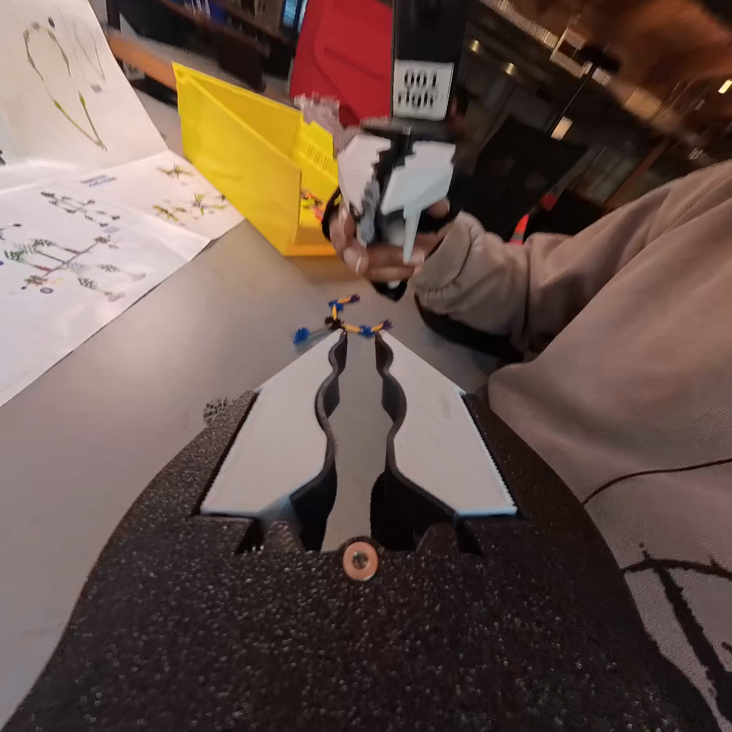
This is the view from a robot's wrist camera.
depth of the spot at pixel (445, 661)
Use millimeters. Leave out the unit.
42
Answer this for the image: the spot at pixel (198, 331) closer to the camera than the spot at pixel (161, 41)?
yes
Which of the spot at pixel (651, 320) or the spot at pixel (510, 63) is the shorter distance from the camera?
spot at pixel (651, 320)
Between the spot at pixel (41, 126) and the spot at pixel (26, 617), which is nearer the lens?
spot at pixel (26, 617)
